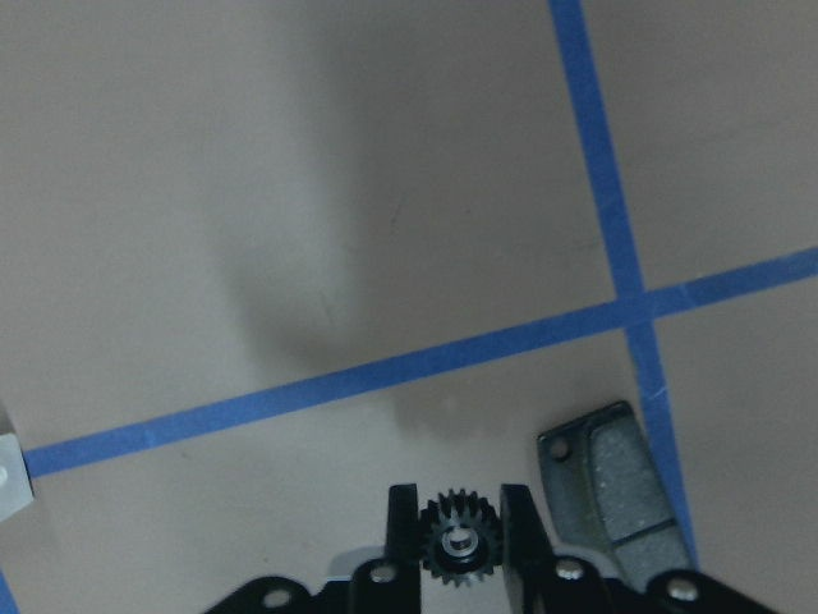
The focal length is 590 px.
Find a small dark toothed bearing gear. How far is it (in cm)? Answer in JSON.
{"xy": [462, 534], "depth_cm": 14.9}
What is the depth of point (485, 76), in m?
0.188
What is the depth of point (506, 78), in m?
0.188
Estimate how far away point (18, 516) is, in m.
0.205
